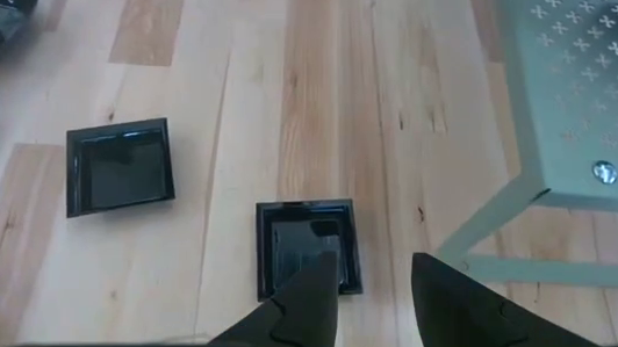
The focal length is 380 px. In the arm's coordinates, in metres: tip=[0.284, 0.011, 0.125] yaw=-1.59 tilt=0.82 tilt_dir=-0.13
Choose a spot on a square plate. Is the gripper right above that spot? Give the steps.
Square plate: pixel (308, 243)
Where the gripper would land: (329, 329)
Offset right in the image: about -0.015 m
Offset up in the image: about 0.051 m
Image right, in the arm's axes = (cos(yaw), sin(yaw)) = (cos(-1.59), sin(-1.59)) = (-0.019, -1.000)
Image up, in the arm's axes = (-sin(yaw), cos(yaw)) = (1.000, -0.019)
Move = offset right * image right + offset up * image up = -0.015 * (-0.019, -1.000) + 0.051 * (1.000, -0.019) = (0.051, 0.014) m
Target = tip + move = (0.284, 0.011) + (0.051, 0.014) = (0.335, 0.025) m
Distance to move = sqrt(0.051^2 + 0.014^2) = 0.053 m
Lined up (within 0.02 m)? 0.053 >= 0.02, so no
